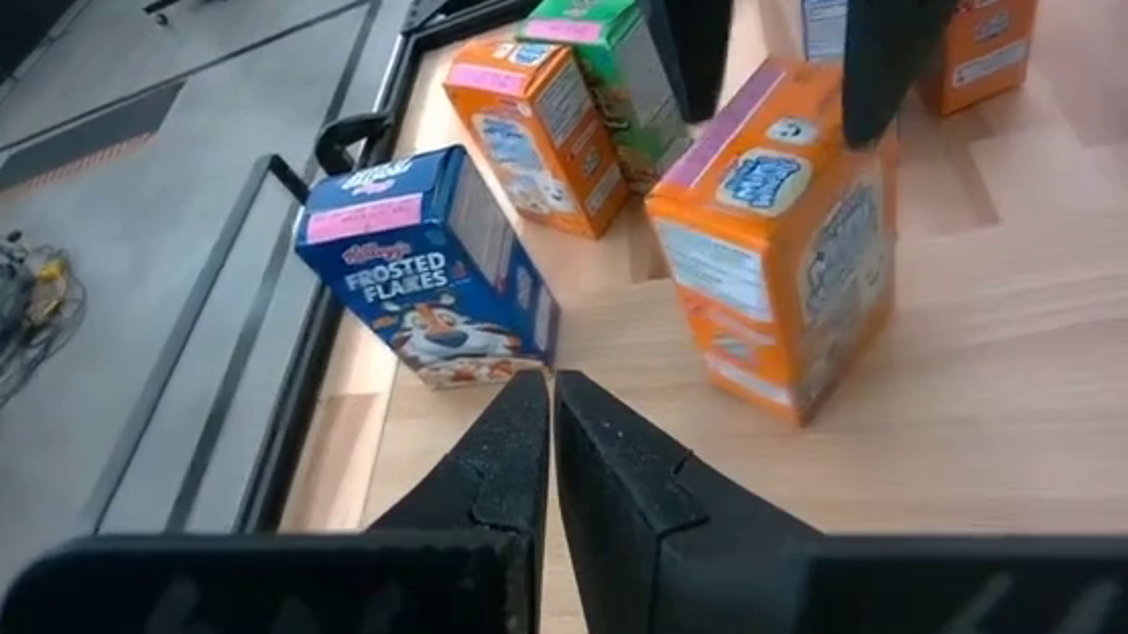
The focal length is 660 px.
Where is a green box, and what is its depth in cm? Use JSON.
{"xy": [594, 23], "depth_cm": 35.0}
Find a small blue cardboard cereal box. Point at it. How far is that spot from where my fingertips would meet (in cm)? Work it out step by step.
Where the fingertips would meet: pixel (550, 397), depth ≈ 11.0 cm
Small blue cardboard cereal box: pixel (405, 236), depth ≈ 25.3 cm
Ahead = object depth - fingertip depth = 25.3 - 11.0 = 14.3 cm
Right of the fingertips ≈ -4.2 cm
Down from the fingertips ≈ -3.7 cm
Straight-line distance = √(ahead² + right² + down²) = √(14.3² + (-4.2)² + (-3.7)²) = 15.4 cm
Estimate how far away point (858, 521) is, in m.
0.235
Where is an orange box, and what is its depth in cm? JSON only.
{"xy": [517, 90], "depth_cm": 34.7}
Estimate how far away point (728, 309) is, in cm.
21.8
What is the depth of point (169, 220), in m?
2.577
